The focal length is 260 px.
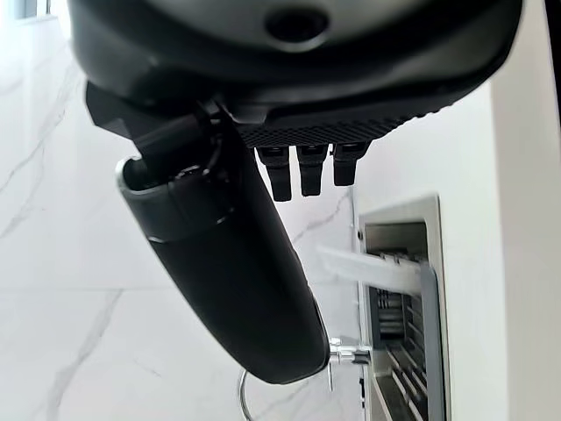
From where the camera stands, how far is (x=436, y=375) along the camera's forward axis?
0.22 m

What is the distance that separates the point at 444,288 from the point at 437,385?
8.3cm

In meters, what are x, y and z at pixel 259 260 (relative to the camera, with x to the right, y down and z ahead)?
(-0.006, 0.010, 0.064)

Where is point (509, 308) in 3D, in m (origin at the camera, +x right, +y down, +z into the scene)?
(0.137, 0.053, 0.159)

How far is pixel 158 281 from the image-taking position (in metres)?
0.72

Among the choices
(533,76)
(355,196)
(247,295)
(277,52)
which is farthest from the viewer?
(355,196)

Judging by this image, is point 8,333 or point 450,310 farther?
point 8,333

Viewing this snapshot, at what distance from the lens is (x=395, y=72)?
0.05m

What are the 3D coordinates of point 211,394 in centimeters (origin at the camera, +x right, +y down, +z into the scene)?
(-18.8, 46.6, 70.4)

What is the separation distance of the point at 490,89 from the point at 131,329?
86.8cm

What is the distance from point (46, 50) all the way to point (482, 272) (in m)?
1.15

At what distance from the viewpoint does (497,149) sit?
16.3cm

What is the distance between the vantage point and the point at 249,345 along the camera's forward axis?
0.07 m

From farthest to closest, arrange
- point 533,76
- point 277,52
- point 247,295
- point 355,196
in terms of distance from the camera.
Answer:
point 355,196 → point 533,76 → point 247,295 → point 277,52

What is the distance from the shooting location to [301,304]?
0.244ft

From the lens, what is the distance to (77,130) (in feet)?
2.45

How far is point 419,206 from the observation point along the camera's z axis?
9.51 inches

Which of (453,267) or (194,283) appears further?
(453,267)

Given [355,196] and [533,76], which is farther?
[355,196]

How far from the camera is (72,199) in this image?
0.74m

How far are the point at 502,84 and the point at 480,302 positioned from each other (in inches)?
5.33

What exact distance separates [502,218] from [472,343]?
0.08 m

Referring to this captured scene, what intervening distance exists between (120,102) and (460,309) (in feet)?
0.71
